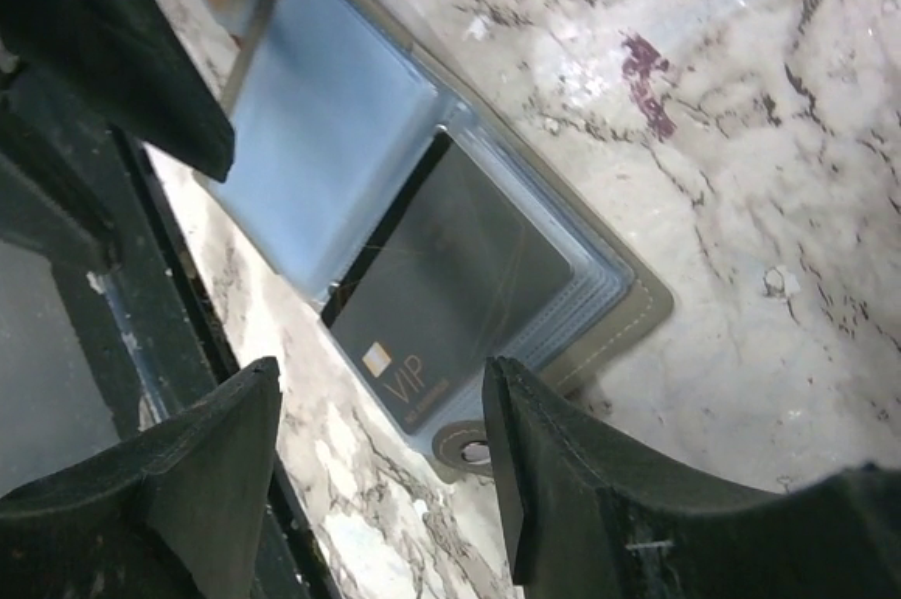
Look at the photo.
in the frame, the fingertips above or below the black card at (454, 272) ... Below
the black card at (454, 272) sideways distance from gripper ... Right by 19 millimeters
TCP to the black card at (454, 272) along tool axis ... 36 millimeters
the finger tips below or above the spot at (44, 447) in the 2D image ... Above
